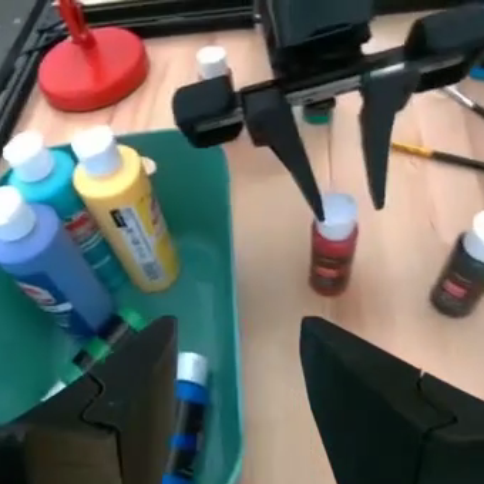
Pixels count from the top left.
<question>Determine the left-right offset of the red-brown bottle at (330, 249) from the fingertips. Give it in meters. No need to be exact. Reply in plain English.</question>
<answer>Compared with the fingertips, the red-brown bottle at (330, 249) sits off to the side by 0.08 meters right.</answer>
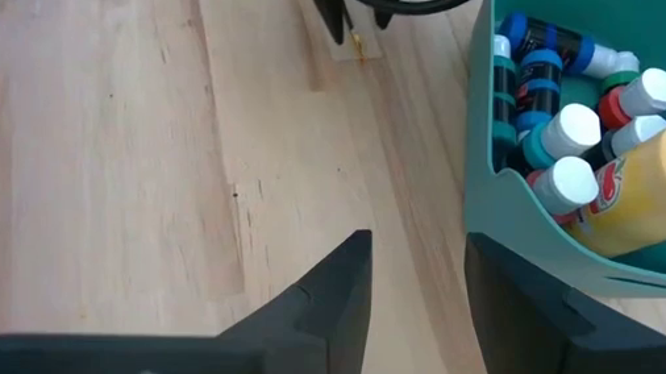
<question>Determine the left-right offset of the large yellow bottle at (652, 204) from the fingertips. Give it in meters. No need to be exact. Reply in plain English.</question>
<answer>Compared with the fingertips, the large yellow bottle at (652, 204) sits off to the side by 0.12 meters right.</answer>
